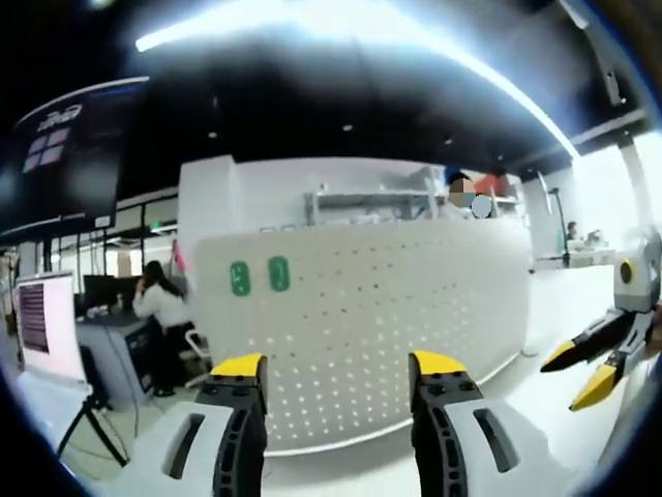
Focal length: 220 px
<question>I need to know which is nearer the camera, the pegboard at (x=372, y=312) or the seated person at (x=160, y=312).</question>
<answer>the pegboard</answer>
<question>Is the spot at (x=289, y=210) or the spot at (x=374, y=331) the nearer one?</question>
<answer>the spot at (x=374, y=331)</answer>
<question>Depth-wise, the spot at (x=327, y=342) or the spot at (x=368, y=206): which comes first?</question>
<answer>the spot at (x=327, y=342)</answer>
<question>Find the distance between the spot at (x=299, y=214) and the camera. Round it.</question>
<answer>2.7 meters</answer>
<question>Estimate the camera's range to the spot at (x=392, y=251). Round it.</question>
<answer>0.3 meters</answer>
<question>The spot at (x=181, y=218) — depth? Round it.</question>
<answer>2.2 meters</answer>
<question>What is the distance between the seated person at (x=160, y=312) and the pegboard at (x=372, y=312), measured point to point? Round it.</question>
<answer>1.9 meters</answer>
